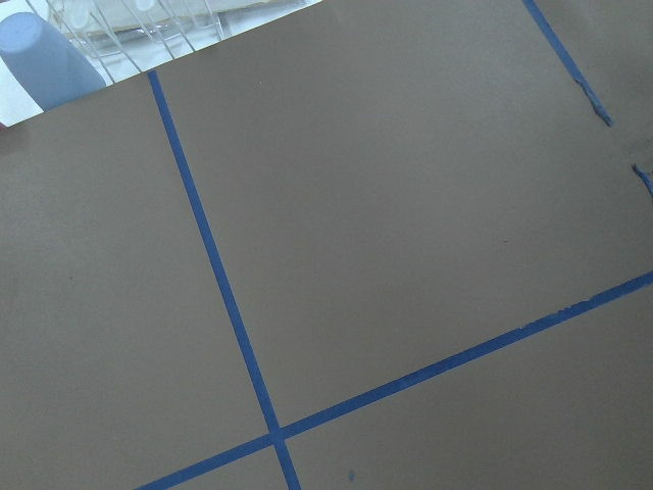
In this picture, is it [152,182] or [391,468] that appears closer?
[391,468]

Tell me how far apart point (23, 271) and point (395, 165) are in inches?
15.08

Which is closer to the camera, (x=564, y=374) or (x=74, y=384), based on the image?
(x=564, y=374)

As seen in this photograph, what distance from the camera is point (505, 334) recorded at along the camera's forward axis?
16.57 inches

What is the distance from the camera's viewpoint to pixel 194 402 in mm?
427

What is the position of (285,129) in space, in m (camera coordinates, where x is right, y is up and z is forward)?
(-0.043, 0.122, 0.487)

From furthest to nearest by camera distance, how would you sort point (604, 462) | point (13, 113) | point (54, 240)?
point (13, 113) → point (54, 240) → point (604, 462)

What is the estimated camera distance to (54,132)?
0.507 metres

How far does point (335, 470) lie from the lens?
0.404 meters

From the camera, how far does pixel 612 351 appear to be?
41.0 centimetres

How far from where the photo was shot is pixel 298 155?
0.479 metres

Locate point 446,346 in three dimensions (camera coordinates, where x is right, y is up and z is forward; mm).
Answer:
(106, -88, 422)

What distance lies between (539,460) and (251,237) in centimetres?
32.0

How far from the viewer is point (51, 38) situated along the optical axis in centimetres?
48.1

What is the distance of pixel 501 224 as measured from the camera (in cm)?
44.5

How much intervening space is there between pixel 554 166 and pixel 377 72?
0.200 meters

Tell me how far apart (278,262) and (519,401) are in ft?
0.809

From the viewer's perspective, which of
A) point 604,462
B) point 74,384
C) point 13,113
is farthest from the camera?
point 13,113

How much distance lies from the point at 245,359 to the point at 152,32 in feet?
1.483

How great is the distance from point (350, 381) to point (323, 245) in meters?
0.127

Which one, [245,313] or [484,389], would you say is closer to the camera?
[484,389]

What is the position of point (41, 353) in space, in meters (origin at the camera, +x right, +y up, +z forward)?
(-0.271, -0.100, 0.449)

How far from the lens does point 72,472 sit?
1.379ft
